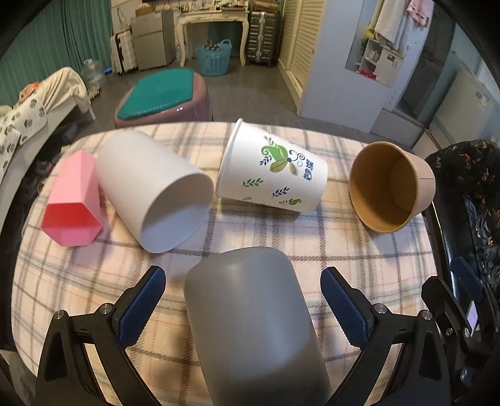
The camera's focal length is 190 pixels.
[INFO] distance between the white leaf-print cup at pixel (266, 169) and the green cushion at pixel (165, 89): 17.8 inches
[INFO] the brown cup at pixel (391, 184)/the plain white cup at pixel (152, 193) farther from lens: the brown cup
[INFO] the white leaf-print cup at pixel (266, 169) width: 2.1 inches
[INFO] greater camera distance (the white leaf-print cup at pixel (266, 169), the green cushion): the green cushion
